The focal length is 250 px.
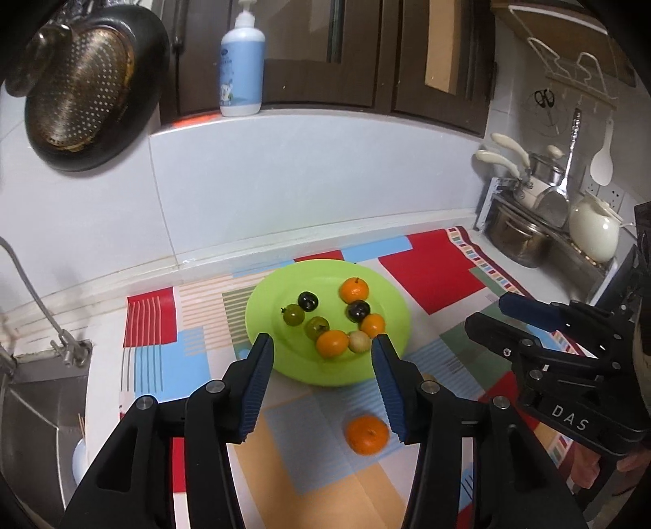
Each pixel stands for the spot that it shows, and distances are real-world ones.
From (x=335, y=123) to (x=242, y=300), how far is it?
0.975 feet

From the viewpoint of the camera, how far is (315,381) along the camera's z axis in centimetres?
25.0

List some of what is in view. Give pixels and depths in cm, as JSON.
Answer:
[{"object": "orange", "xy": [367, 433], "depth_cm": 19.2}, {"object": "patterned mat", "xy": [427, 280], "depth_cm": 41.9}]

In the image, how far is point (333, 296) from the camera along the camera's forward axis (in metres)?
0.369

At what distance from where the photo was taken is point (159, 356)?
0.266 m

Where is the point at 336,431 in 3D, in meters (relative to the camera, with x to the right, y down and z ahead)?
(0.014, 0.160, 0.222)

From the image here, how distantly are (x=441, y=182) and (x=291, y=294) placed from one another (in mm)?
402

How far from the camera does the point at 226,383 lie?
7.7 centimetres

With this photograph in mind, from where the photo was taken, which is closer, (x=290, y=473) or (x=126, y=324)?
(x=290, y=473)

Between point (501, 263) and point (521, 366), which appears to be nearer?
point (521, 366)

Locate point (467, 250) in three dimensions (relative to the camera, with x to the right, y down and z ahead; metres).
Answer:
(0.335, -0.059, 0.508)

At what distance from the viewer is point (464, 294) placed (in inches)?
15.68

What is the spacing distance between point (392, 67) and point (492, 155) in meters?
0.295

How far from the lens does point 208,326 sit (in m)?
0.316

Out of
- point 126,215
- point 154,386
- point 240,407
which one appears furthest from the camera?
point 126,215

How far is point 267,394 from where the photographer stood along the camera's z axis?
0.250 m

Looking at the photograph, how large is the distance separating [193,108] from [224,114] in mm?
65

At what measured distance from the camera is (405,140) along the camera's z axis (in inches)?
14.90
